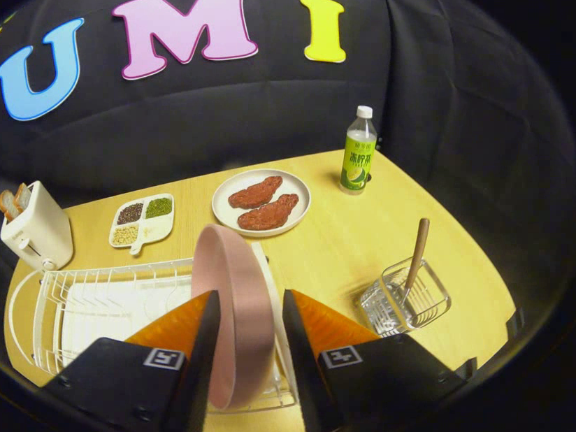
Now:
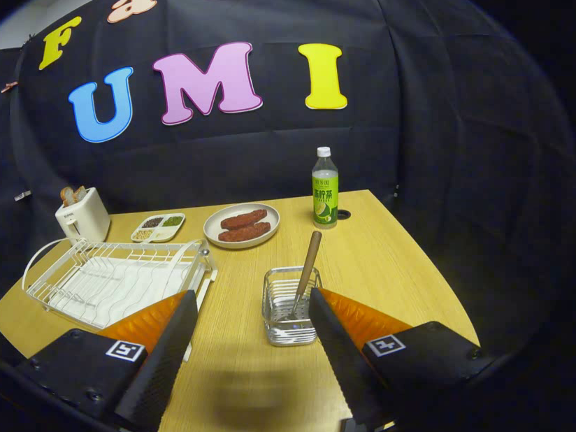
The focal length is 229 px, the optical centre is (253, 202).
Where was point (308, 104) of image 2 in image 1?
[307, 55]
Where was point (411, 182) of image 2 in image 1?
[397, 139]
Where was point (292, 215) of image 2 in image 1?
[311, 180]
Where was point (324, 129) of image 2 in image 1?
[323, 82]
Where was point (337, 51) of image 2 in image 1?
[340, 7]
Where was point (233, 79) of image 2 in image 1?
[223, 22]
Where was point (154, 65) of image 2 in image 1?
[115, 10]
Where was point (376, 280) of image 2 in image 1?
[429, 249]
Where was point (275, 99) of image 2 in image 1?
[272, 47]
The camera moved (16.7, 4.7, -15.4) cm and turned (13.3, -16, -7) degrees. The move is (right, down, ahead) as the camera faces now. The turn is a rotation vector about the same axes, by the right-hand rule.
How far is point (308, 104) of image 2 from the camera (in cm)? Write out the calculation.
Same point in image 1: (307, 55)
Lens distortion: too large to triangulate
Depth ≈ 68.3 cm
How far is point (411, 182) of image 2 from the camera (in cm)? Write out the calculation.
Same point in image 1: (397, 139)
Lens distortion: too large to triangulate
Depth ≈ 76.7 cm
